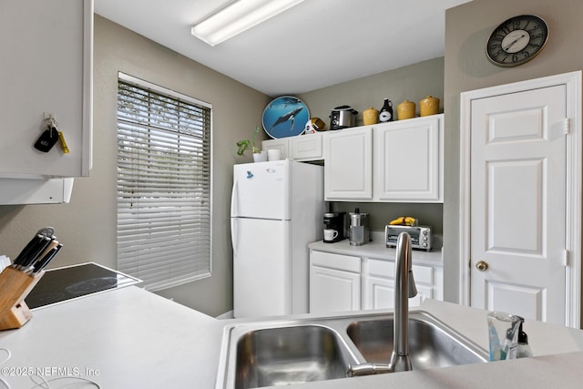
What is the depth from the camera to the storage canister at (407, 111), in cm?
251.8
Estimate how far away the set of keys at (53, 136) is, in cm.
86.6
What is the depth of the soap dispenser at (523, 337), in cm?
59.0
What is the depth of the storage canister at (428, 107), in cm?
238.9
